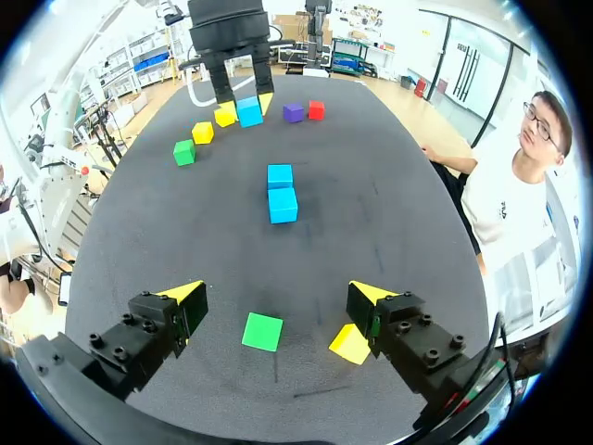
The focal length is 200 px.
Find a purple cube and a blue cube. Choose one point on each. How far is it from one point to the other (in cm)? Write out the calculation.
Purple cube: at (293, 110), depth ≈ 34.0 cm
Blue cube: at (283, 204), depth ≈ 21.6 cm
Gap in the image plane ≈ 19.1 cm
Depth gap = 34.0 − 21.6 = 12.4 cm
Straight-line distance = √(gap in the image plane² + depth gap²) = √(19.1² + 12.4²) = 22.8 cm
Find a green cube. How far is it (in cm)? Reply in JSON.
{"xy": [262, 329], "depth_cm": 14.3}
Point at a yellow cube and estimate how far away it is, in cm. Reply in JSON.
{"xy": [202, 132], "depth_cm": 30.4}
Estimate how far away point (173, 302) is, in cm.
6.6
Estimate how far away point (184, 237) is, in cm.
22.1
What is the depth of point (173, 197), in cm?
25.5
